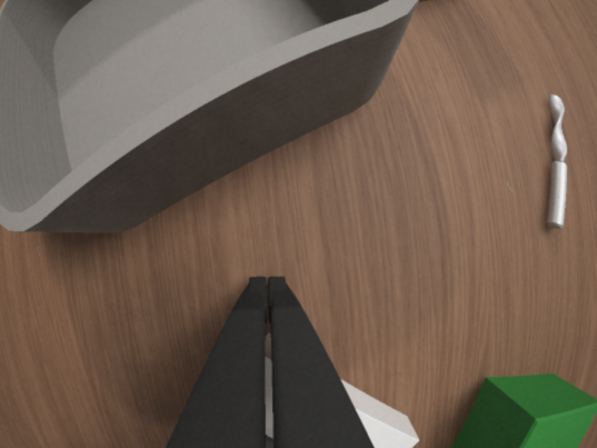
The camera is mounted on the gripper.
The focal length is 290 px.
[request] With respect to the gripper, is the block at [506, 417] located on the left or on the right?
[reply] The block at [506, 417]? right.
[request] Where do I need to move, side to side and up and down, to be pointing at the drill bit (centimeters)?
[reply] 16.5 cm to the right and 6.4 cm up.
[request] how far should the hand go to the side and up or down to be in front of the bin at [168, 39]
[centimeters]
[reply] The offset is 5.8 cm to the left and 11.9 cm up.
